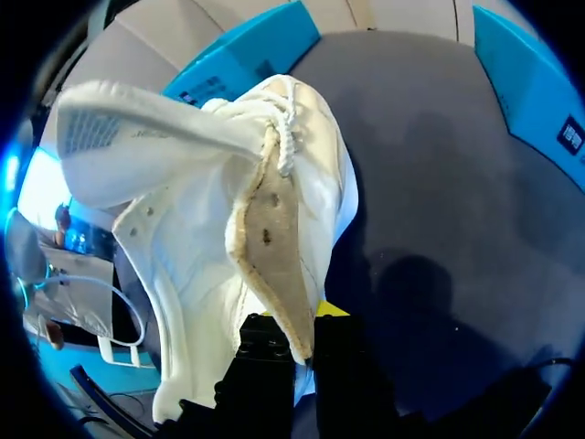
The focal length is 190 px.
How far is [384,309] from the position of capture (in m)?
0.145

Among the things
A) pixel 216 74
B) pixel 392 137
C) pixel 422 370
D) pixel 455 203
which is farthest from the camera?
pixel 216 74

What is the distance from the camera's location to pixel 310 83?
269 mm

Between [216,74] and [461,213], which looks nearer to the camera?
[461,213]

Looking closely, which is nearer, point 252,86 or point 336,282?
point 336,282

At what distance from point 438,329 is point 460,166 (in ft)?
0.527

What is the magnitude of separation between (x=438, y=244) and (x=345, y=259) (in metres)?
0.088

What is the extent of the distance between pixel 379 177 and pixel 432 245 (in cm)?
8.4

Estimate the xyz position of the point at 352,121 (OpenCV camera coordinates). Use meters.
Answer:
(0.059, -0.130, 0.212)

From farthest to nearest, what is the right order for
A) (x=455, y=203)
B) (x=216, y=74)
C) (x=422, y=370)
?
(x=216, y=74) → (x=455, y=203) → (x=422, y=370)

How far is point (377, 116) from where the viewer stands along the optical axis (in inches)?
7.87

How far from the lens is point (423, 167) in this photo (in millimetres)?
163

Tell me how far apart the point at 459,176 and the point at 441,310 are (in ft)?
0.430

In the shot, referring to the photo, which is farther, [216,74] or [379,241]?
[216,74]

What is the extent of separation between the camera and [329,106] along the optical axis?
234mm

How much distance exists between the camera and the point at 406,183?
0.167 m

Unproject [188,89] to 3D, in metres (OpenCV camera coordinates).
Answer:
(-0.286, -0.333, 0.318)

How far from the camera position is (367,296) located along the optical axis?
15.5 cm

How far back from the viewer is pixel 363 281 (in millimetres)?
160

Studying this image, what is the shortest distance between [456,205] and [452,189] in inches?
0.65

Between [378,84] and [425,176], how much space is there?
16.9cm

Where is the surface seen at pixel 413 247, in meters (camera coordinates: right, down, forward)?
(0.095, 0.020, 0.150)

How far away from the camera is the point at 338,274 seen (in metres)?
0.171
